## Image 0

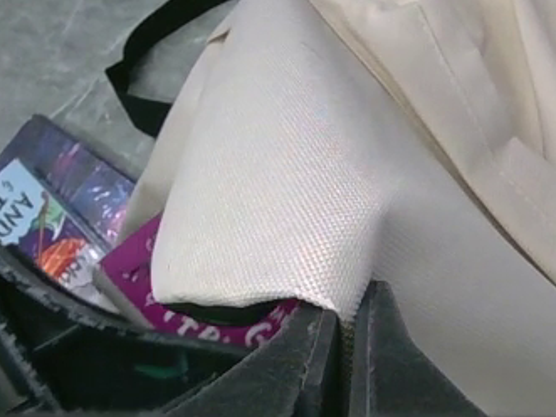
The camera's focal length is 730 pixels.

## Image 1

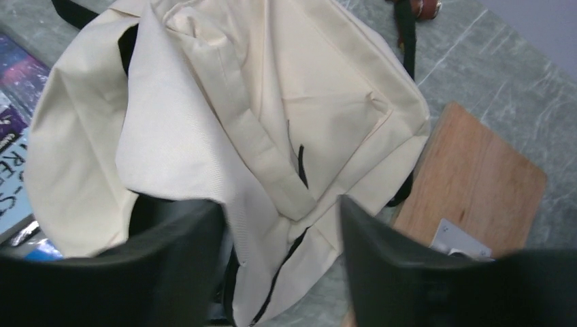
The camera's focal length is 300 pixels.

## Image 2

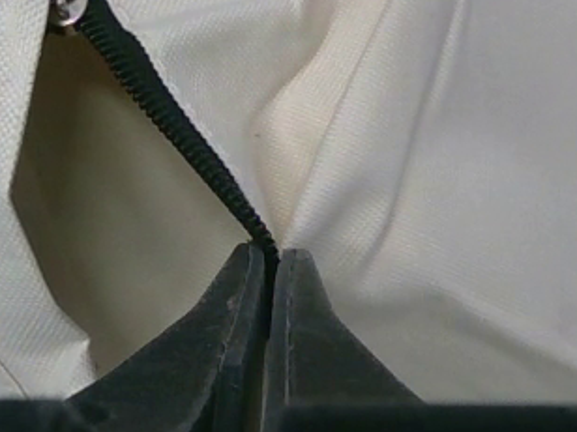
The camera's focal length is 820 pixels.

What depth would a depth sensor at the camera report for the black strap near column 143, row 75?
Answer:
7.3 in
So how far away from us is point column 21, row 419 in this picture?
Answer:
1.3 in
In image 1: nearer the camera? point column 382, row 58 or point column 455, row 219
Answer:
point column 382, row 58
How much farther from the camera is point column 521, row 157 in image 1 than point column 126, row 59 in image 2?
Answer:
11.6 in
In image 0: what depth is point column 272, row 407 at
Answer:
3.2 in
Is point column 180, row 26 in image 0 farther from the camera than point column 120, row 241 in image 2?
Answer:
yes
